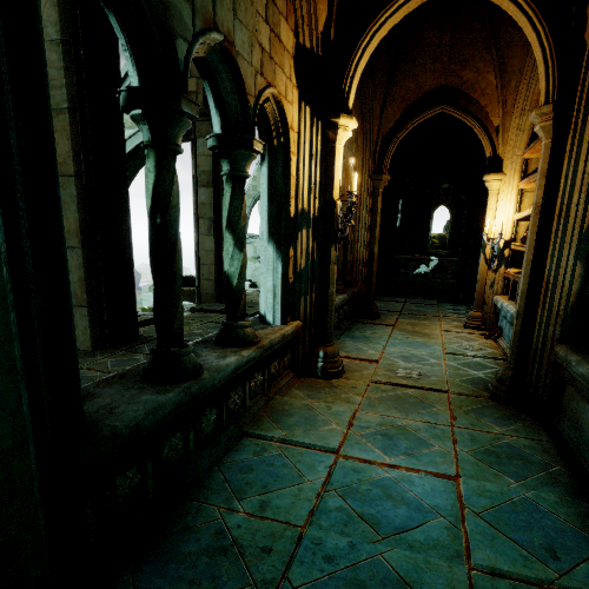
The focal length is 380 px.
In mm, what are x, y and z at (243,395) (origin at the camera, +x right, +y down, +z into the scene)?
(-490, 986, 3622)

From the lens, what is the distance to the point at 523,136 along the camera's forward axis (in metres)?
7.03

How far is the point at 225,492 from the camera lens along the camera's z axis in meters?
2.65

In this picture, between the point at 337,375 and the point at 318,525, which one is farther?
the point at 337,375

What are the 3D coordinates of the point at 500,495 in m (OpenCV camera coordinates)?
(1.52, 1.48, 2.56)

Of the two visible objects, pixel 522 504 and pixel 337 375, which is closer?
pixel 522 504

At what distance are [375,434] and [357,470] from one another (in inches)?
24.0

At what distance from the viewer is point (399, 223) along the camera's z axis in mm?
22063

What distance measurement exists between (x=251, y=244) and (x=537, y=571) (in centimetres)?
3247

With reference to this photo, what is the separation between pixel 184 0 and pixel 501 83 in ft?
22.4

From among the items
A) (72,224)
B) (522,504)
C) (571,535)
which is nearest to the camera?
(571,535)

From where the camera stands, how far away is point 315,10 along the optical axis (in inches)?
164

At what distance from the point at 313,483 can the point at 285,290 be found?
2283 millimetres

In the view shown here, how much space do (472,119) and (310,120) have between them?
4.90 meters

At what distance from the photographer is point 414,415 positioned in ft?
12.8

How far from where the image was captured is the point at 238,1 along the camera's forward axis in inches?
122

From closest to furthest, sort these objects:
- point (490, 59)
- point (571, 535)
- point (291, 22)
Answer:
point (571, 535) < point (291, 22) < point (490, 59)

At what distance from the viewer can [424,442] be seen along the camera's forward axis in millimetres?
3350

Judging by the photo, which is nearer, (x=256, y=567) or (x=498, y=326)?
(x=256, y=567)

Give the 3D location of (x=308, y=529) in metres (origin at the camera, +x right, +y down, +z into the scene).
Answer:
(0.09, 1.47, 2.24)

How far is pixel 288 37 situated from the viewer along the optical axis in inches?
159

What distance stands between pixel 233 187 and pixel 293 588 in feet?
9.77

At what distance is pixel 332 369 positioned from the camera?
4.95 metres
